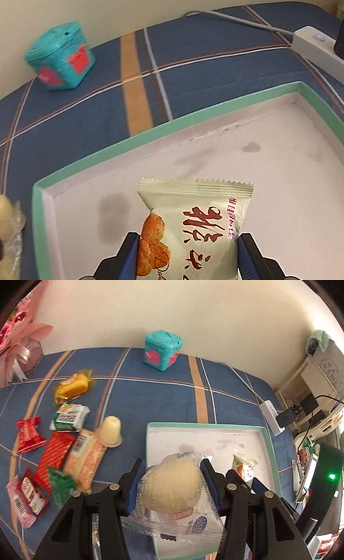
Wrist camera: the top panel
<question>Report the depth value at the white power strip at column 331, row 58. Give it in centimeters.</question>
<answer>23.5</answer>
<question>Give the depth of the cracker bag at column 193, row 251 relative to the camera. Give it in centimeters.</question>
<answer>10.3</answer>
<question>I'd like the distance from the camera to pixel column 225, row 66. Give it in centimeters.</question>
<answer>27.9</answer>
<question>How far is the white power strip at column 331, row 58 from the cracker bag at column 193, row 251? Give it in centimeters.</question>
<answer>28.7</answer>
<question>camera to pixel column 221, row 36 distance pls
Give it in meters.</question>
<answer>0.328</answer>
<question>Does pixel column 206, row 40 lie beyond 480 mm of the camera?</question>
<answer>no</answer>
